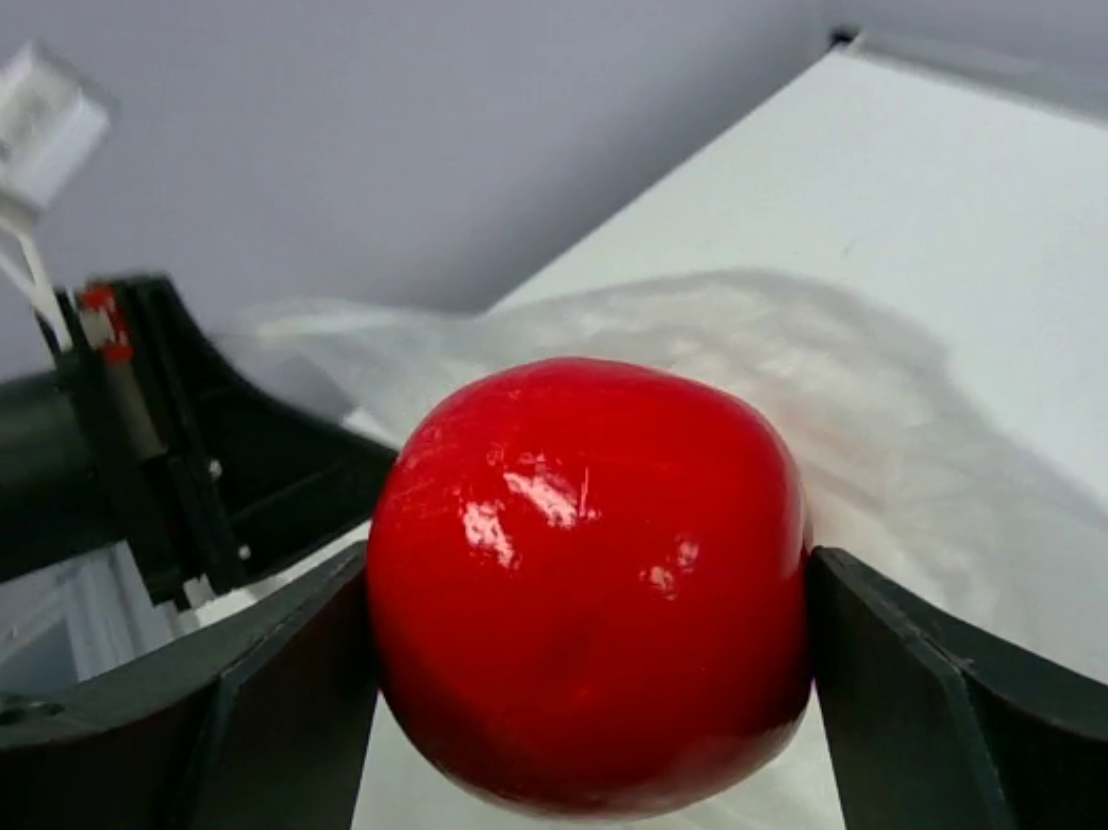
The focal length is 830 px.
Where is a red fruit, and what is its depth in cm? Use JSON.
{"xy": [584, 576], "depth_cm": 10.6}
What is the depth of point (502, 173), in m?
0.680
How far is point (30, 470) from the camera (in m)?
0.231
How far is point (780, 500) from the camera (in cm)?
12.2
